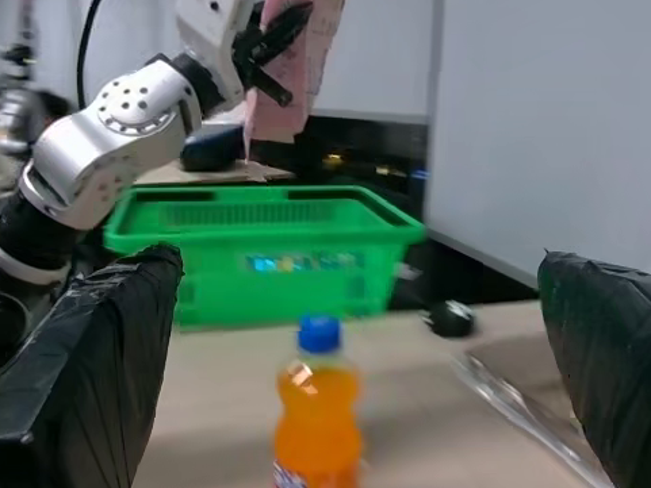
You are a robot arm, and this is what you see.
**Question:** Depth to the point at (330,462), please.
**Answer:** I'd say 338mm.

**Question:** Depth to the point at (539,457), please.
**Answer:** I'd say 441mm.

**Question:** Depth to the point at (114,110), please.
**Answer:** I'd say 342mm.

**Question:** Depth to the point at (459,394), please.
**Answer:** I'd say 529mm.

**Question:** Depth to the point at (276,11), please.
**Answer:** I'd say 393mm.

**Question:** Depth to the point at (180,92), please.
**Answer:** I'd say 357mm.

